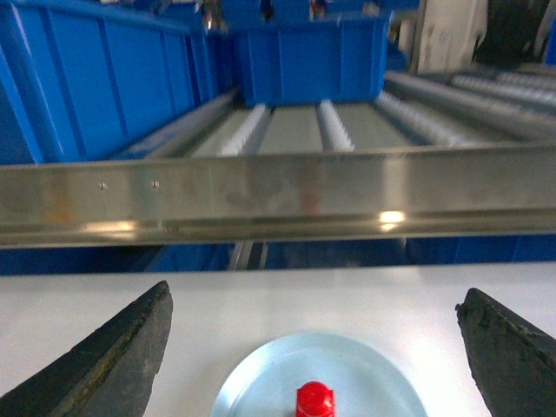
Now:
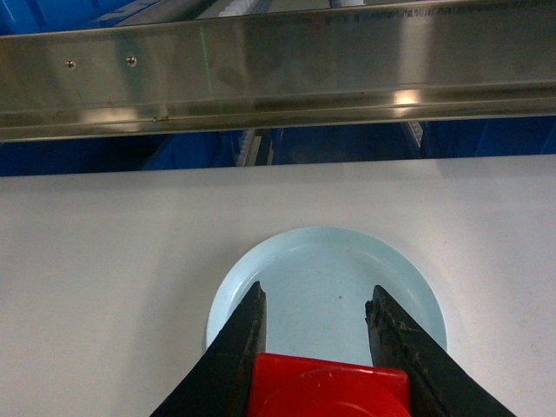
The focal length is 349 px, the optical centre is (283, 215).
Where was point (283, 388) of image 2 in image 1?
out of view
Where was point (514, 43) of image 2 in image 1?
[469, 179]
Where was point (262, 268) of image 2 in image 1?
[260, 373]
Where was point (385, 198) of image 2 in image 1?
[373, 304]
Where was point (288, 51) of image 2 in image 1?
[287, 181]
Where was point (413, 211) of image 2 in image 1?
[399, 317]
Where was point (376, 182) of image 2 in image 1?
[365, 288]
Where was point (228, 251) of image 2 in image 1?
[227, 355]
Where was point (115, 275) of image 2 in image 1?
hidden
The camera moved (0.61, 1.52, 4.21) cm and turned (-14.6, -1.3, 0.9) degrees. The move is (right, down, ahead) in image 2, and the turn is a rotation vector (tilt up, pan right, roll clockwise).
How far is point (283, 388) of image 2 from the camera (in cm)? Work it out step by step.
Same point in image 1: out of view, so can't triangulate
Depth ≈ 6.7 cm
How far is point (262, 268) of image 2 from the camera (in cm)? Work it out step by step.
Same point in image 1: (260, 373)
Lens distortion: small
With the camera's turn undone = (260, 373) rotated by (14.6, 1.3, -0.9) degrees = (271, 275)
Shift in x = 271 - 262 = 9 px, too small to triangulate
Depth ≈ 32.5 cm
